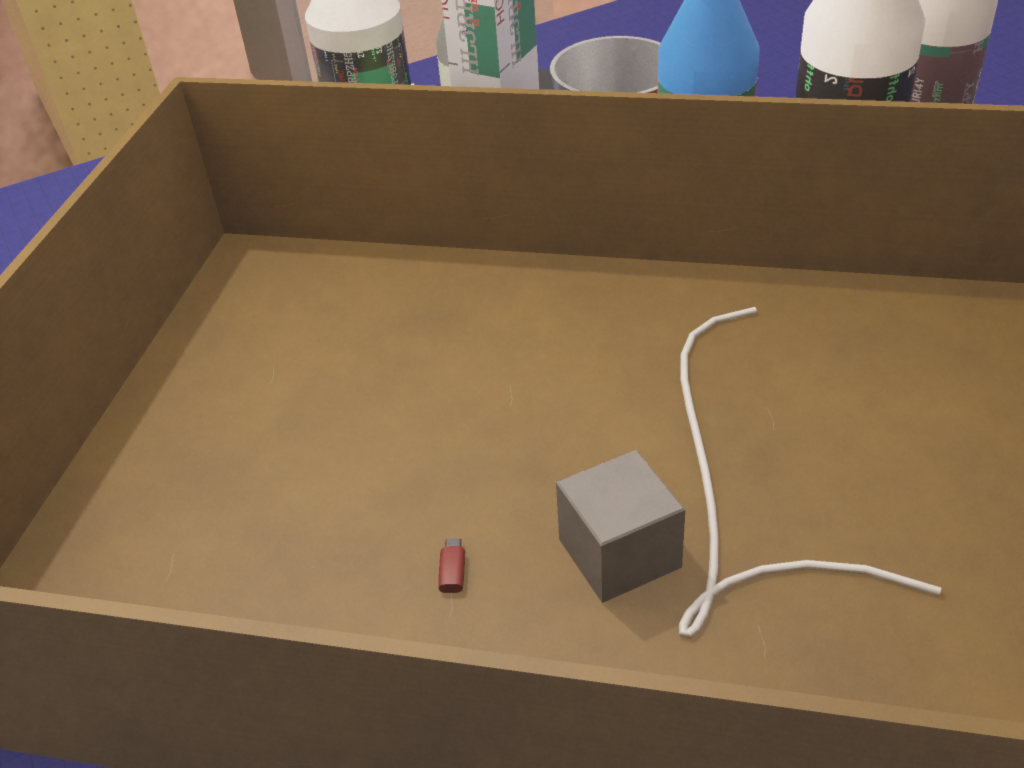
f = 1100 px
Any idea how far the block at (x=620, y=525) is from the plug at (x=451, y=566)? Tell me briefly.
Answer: Just about 9.0 centimeters.
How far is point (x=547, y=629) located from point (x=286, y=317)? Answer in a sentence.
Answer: My estimate is 29.5 centimeters.
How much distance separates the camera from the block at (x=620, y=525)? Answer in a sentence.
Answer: The block at (x=620, y=525) sits about 50.4 centimeters away.
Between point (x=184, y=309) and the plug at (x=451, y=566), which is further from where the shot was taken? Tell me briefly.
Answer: Looks like point (x=184, y=309).
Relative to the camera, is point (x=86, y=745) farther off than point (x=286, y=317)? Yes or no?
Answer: No
